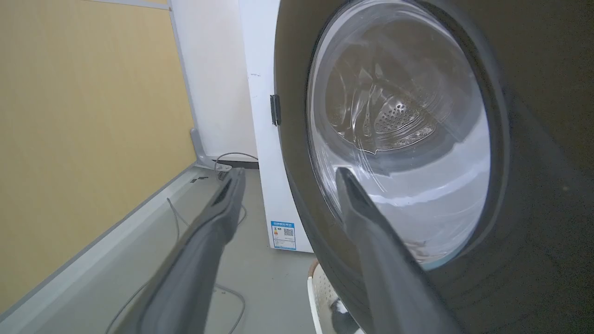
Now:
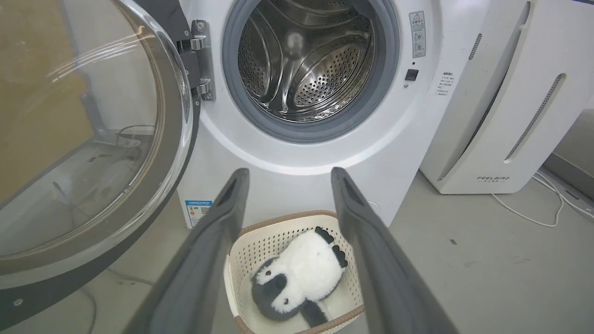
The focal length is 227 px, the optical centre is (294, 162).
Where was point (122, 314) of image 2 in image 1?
[215, 320]
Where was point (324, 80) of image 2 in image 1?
[403, 108]
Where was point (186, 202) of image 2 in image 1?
[272, 223]
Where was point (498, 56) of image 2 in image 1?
out of view
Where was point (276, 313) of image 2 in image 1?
out of view
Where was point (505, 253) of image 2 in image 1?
out of view
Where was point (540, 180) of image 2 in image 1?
out of view
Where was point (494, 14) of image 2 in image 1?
out of view
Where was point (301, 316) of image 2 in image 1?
out of view
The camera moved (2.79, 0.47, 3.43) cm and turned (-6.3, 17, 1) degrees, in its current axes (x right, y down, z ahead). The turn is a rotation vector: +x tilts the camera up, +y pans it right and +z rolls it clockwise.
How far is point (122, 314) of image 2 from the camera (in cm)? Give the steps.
In image 1: (215, 320)
Lens distortion: too large to triangulate
Depth: about 47.7 cm
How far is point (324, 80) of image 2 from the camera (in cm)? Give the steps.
In image 1: (403, 108)
Lens distortion: small
With the camera's turn undone = (403, 108) rotated by (6.3, -17, -1) degrees = (329, 86)
Parallax in y = 86 - 80 = 6 px, too small to triangulate
Depth: about 79.1 cm
